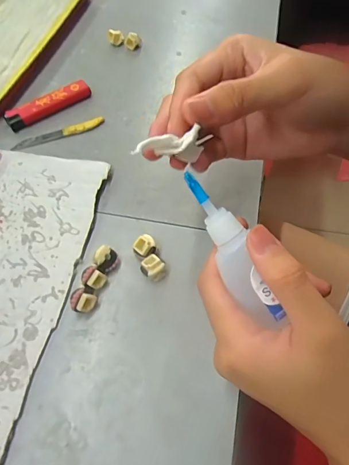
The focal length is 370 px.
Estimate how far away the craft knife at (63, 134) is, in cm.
32.0
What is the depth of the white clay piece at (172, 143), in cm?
18.0
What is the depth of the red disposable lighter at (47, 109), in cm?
33.1
